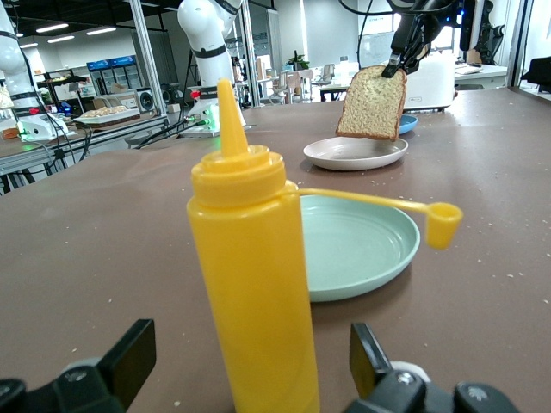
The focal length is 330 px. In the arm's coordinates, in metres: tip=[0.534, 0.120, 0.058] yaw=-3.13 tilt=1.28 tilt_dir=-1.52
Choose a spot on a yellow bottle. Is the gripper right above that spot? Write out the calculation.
Yellow bottle: at (254, 283)
Spot straight below the gripper: (255, 329)
Offset right in the image ≈ 0.007 m
Offset up in the image ≈ -0.017 m (measured parallel to the ground, though from here the point appears above the landing spot)
Image right, in the arm's axes = (cos(yaw), sin(yaw)) = (cos(-3.13), sin(-3.13)) = (-1.000, -0.012)
Image up, in the arm's axes = (-sin(yaw), cos(yaw)) = (0.012, -1.000)
Move = offset right * image right + offset up * image up = 0.007 * (-1.000, -0.012) + (-0.017) * (0.012, -1.000) = (-0.007, 0.017) m
Target = tip + move = (0.534, 0.120) + (-0.007, 0.017) = (0.527, 0.137) m
Length of the move = sqrt((-0.007)^2 + 0.017^2) = 0.018 m
Lined up (within 0.02 m)? 0.018 < 0.02, so yes
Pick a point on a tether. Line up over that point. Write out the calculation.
Tether: at (442, 224)
Spot straight below the gripper: (255, 329)
Offset right in the image ≈ 0.069 m
Offset up in the image ≈ -0.040 m (measured parallel to the ground, though from here the point appears above the landing spot)
Image right, in the arm's axes = (cos(yaw), sin(yaw)) = (cos(-3.13), sin(-3.13)) = (-1.000, -0.012)
Image up, in the arm's axes = (-sin(yaw), cos(yaw)) = (0.012, -1.000)
Move = offset right * image right + offset up * image up = 0.069 * (-1.000, -0.012) + (-0.040) * (0.012, -1.000) = (-0.069, 0.039) m
Target = tip + move = (0.534, 0.120) + (-0.069, 0.039) = (0.465, 0.159) m
Length of the move = sqrt((-0.069)^2 + 0.039^2) = 0.079 m
Lined up to begin with (within 0.02 m)? 0.079 >= 0.02, so no
